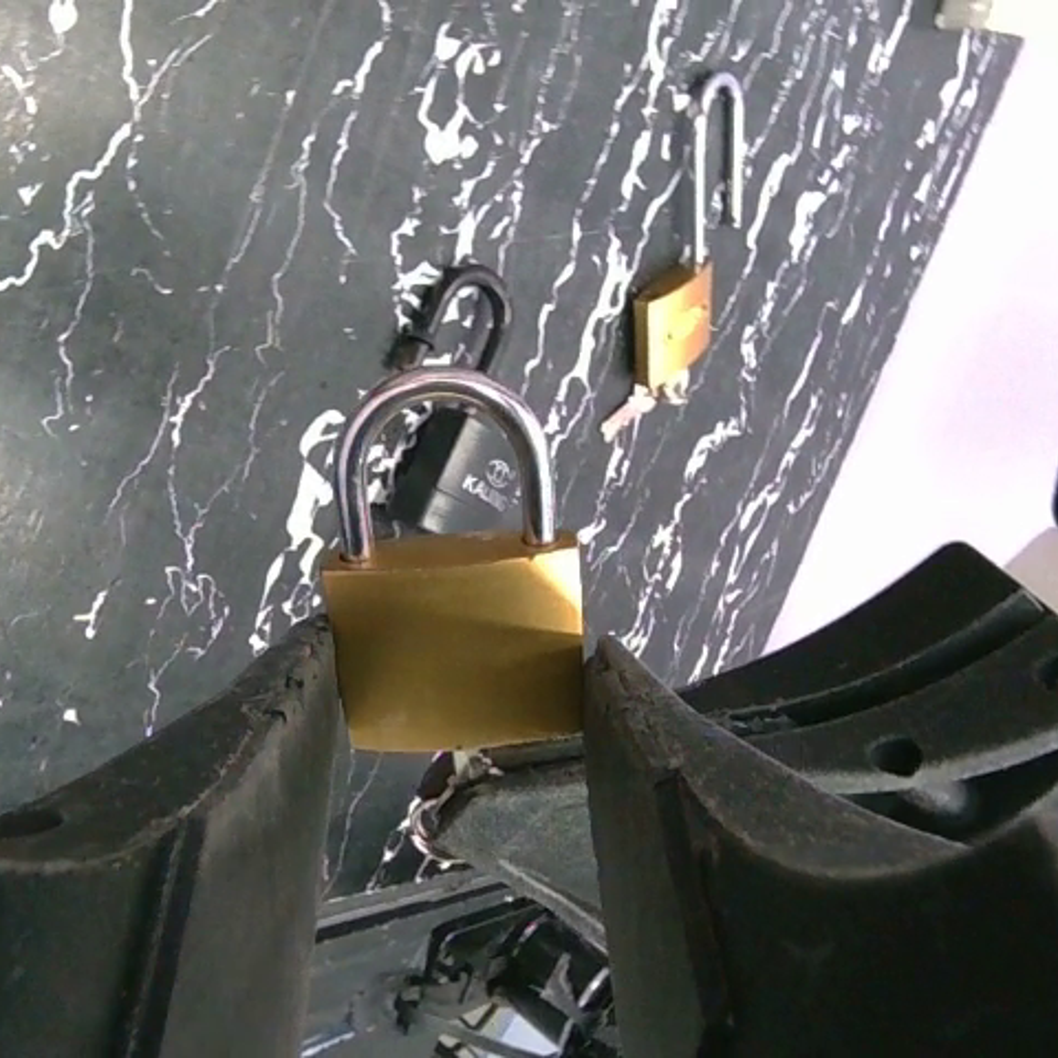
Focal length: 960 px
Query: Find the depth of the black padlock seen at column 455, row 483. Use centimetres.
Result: 36.3 centimetres.
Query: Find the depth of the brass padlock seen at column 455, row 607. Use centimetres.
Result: 13.5 centimetres.
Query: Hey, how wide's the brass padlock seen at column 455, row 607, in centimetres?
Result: 3.7 centimetres.
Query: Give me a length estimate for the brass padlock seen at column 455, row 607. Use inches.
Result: 2.2 inches.
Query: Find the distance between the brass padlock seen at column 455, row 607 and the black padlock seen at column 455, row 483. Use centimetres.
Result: 23.0 centimetres.
